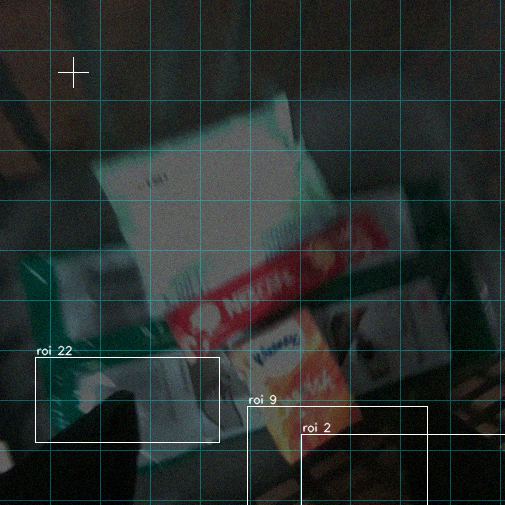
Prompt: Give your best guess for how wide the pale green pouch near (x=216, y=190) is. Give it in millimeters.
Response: 93

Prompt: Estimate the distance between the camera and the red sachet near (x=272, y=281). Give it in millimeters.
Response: 291

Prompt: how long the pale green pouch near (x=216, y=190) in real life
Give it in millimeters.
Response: 133

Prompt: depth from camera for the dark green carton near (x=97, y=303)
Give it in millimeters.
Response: 270

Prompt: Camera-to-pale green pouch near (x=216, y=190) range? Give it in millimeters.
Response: 282

